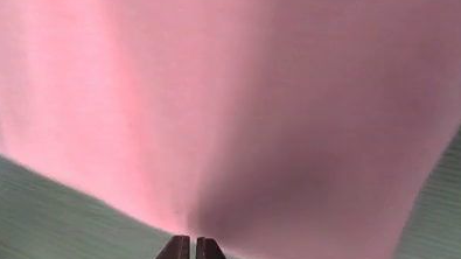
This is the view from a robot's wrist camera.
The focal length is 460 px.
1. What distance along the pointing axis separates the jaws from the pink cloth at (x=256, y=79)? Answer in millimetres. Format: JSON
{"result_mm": 15}
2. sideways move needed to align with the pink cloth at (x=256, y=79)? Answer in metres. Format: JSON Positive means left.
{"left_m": -0.017}
